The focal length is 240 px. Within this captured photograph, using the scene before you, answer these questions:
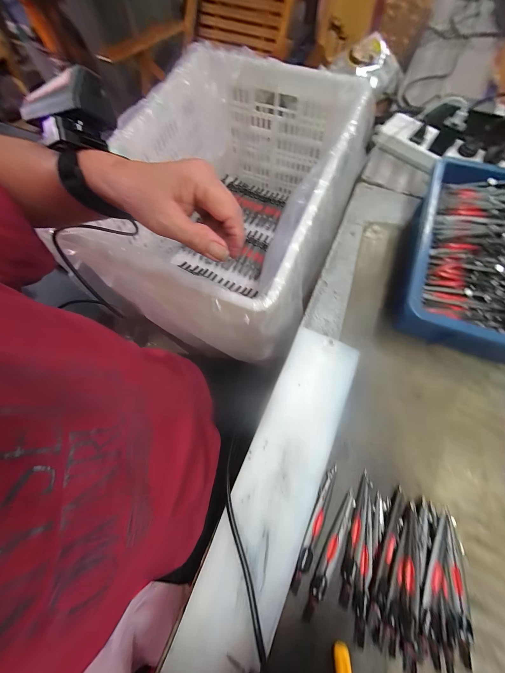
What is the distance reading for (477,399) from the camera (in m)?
0.322

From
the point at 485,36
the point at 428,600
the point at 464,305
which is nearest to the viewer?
the point at 428,600

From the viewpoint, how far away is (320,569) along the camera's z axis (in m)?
0.260

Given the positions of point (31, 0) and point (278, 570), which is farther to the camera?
point (31, 0)

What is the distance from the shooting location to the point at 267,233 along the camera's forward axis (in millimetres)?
612

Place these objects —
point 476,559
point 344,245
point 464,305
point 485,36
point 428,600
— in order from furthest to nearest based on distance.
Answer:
point 485,36 → point 344,245 → point 464,305 → point 476,559 → point 428,600

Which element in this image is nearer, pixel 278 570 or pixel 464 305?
pixel 278 570

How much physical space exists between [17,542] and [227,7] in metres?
1.616

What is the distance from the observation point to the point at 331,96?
17.40 inches

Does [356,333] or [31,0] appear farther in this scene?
[31,0]

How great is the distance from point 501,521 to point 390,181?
538mm

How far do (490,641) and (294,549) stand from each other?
8.43 inches

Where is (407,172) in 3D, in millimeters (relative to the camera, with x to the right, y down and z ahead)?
(296, -313, 457)

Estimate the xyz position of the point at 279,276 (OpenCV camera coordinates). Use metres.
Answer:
(0.032, -0.071, 0.285)

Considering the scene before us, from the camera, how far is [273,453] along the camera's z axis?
0.302 m

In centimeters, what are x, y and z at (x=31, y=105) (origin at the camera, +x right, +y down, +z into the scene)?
(-17.2, -18.0, 18.7)

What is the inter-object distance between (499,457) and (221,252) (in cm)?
41.2

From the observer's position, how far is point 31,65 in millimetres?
1456

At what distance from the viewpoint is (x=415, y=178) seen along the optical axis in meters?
0.445

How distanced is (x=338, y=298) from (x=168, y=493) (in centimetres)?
34.4

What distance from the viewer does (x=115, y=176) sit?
187 millimetres

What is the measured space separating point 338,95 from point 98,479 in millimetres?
655

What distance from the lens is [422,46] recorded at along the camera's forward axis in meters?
0.586
